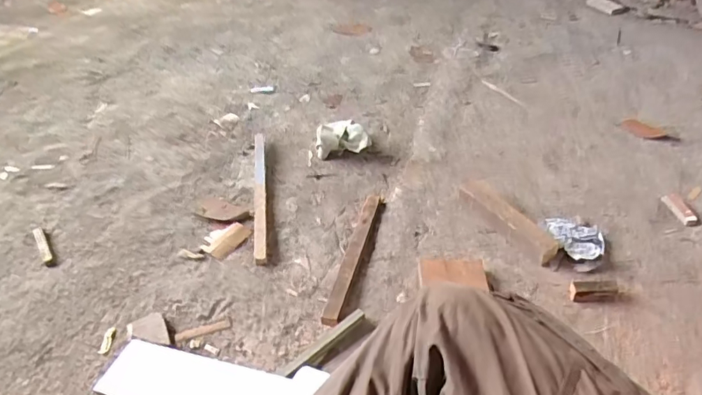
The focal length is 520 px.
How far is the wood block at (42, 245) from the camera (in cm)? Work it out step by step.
Edges: (36, 227), (48, 262)
Physical size ≈ 7.9 cm
Apparent size = sqrt((48 - 36)^2 + (262 - 227)^2) = 37 px
Distance = focal length * physical size / apparent size = 520 * 7.9 / 37 = 111.0 cm
